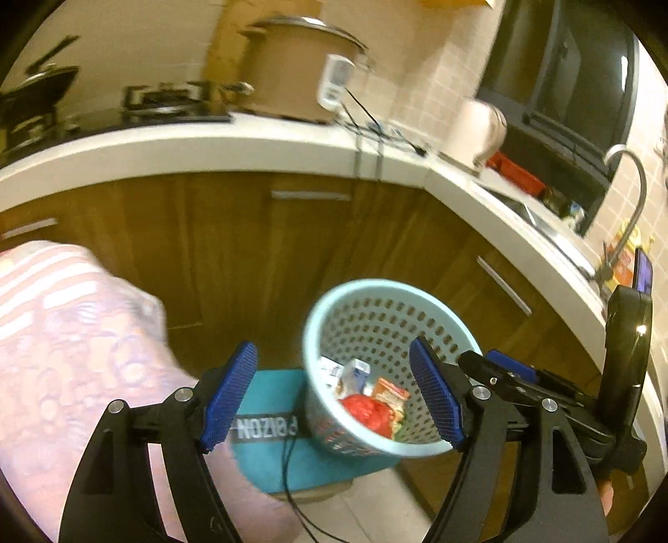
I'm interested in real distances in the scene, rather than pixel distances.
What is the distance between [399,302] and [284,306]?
28.4 centimetres

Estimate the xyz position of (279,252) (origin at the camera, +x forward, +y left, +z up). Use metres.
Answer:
(0.475, 0.103, 0.046)

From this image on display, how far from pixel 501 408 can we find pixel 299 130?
0.44 meters

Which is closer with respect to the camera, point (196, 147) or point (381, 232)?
point (196, 147)

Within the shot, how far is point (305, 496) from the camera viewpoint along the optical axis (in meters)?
0.40

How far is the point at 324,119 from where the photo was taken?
1.594ft

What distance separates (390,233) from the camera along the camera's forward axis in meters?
0.59

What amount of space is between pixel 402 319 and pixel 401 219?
0.25 metres

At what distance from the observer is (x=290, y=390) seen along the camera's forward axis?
480mm

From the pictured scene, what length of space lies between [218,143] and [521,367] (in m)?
0.42

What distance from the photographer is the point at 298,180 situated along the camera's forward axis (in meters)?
0.39

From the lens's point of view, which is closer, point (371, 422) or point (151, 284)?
point (371, 422)

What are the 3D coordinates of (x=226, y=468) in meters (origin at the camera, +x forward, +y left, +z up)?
(0.160, 0.093, -0.165)

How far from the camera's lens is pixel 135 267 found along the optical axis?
1.100 feet

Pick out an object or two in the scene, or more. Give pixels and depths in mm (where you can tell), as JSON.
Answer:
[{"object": "white counter", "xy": [208, 150], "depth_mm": 274}, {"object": "light blue perforated basket", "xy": [378, 292], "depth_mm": 404}, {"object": "rice cooker", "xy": [292, 71], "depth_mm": 371}, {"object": "black cable", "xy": [286, 482]}, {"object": "crumpled red plastic bag", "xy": [365, 411], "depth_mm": 356}, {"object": "kettle", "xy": [480, 129], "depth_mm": 578}]

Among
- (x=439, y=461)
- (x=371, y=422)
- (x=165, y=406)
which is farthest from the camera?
(x=439, y=461)

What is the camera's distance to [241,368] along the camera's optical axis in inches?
3.78

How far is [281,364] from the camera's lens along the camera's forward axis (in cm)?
77.4
